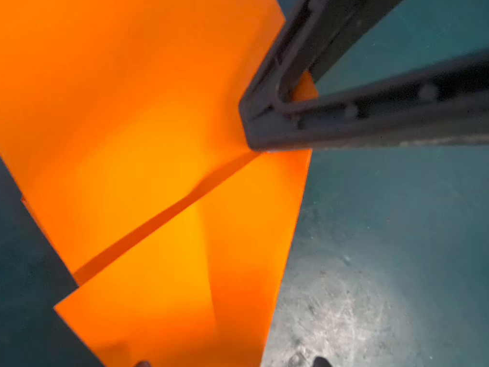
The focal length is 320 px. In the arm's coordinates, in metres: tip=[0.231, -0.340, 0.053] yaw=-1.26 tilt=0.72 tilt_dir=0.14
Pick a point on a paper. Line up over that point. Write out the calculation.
Paper: at (99, 44)
Where the gripper would land: (213, 334)
Error right in the image ≈ -0.047 m
Error up in the image ≈ 0.102 m
Image right, in the arm's axes = (cos(yaw), sin(yaw)) = (cos(-1.26), sin(-1.26)) = (0.306, -0.952)
Image up, in the arm's axes = (-sin(yaw), cos(yaw)) = (0.952, 0.306)
Move = error right × image right + error up × image up = -0.047 × (0.306, -0.952) + 0.102 × (0.952, 0.306) = (0.083, 0.076) m
Target = tip + move = (0.231, -0.340) + (0.083, 0.076) = (0.314, -0.264) m
Length of the move = √(0.083² + 0.076²) = 0.113 m
Already lined up (within 0.02 m)? 0.113 ≥ 0.02, so no
